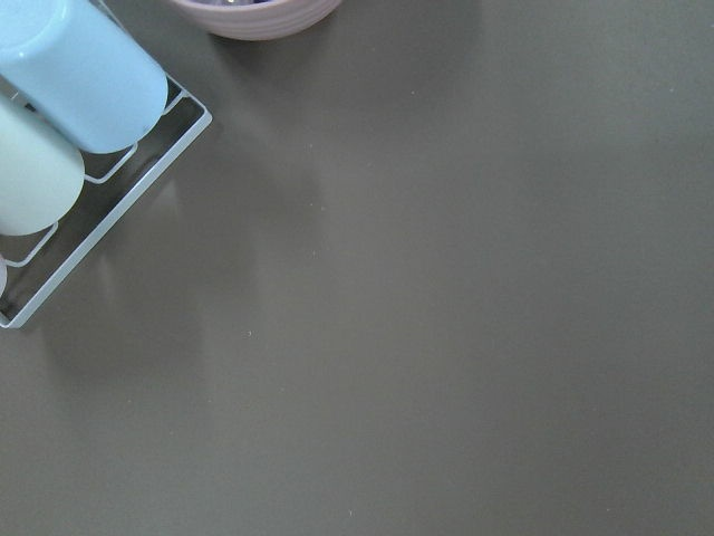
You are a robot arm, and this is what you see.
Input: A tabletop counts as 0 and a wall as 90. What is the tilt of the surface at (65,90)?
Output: 72°.
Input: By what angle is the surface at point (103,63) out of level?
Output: 71°.
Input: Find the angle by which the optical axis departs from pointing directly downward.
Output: 8°.
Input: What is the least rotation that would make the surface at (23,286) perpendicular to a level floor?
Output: 88°.
